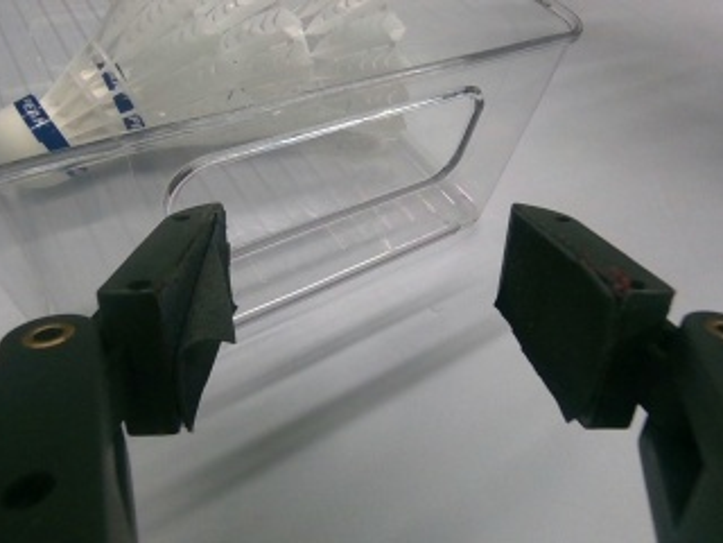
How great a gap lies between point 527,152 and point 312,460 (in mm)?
171

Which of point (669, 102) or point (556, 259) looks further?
point (669, 102)

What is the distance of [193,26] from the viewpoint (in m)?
0.158

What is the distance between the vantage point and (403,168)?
0.209 metres

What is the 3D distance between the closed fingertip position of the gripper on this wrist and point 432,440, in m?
0.068

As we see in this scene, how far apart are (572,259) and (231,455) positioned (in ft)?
0.328

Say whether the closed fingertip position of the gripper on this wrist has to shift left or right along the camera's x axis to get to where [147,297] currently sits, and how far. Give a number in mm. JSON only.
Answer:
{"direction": "left", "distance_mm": 32}

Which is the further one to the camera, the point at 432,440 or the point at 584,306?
the point at 432,440

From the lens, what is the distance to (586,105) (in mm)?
266

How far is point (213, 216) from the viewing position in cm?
9.7

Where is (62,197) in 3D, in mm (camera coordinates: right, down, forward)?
(-53, -13, 84)

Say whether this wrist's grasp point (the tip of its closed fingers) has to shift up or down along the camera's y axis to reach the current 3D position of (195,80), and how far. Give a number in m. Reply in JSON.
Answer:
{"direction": "up", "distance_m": 0.061}

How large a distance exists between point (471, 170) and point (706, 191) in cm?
14.6

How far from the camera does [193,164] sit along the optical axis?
0.094 metres

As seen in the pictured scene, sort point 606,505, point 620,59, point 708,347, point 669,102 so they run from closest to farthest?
point 708,347 < point 606,505 < point 669,102 < point 620,59

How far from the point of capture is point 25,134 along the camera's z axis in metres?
0.148

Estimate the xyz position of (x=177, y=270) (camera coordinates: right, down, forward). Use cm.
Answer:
(-2.9, 0.0, 7.7)

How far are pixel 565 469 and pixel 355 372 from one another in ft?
0.222

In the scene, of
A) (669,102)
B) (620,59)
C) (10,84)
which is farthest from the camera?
(620,59)

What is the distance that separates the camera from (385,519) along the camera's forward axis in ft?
0.422

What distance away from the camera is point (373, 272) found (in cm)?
17.6

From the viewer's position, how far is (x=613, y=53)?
30.8 cm

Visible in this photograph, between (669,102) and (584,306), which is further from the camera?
(669,102)

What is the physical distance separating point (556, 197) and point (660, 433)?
6.30 inches

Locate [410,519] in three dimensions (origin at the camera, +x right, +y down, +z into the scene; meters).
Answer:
(0.013, 0.065, 0.130)

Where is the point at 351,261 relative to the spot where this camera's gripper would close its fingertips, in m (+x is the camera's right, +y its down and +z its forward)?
(-0.005, 0.001, 0.067)

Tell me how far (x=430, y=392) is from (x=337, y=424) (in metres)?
0.031
